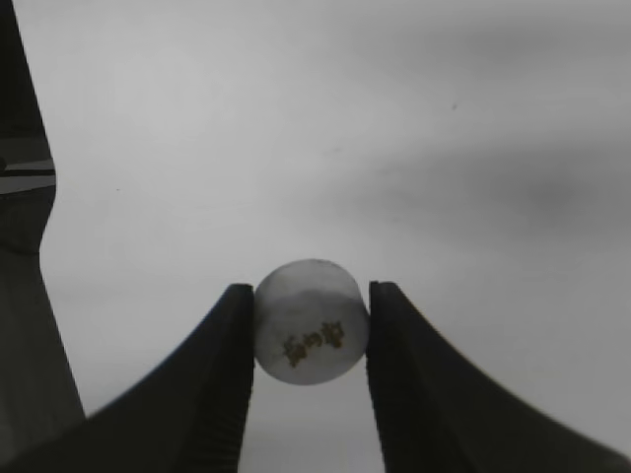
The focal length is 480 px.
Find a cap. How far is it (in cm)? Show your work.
Location: (311, 321)
Edge pixels: (312, 259), (312, 384)
Apparent size = 384 - 259 = 125 px
True size ~ 3.0 cm
Depth = focal length * true size / apparent size = 480 * 3.0 / 125 = 11.5 cm
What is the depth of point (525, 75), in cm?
22.8
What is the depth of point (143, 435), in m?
0.062
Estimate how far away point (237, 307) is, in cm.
10.2
